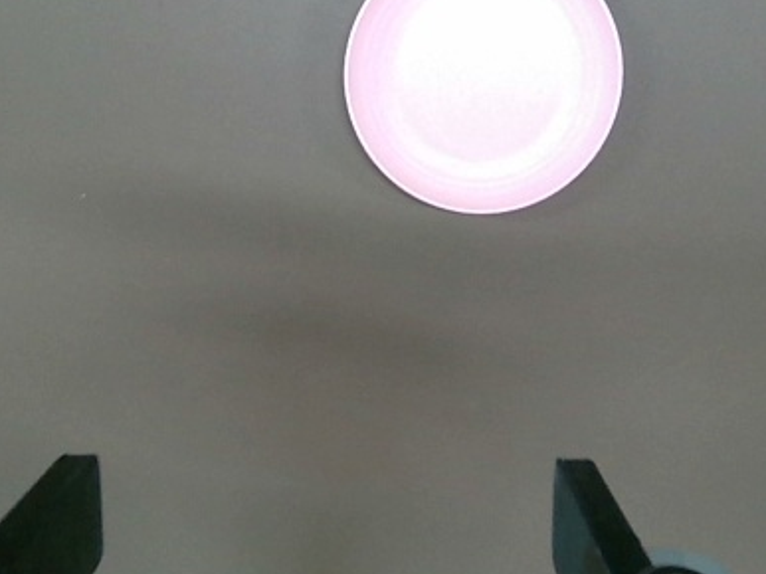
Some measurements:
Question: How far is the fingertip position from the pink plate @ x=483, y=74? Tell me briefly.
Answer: Straight-line range from the fingertips to the pink plate @ x=483, y=74: 43.2 centimetres.

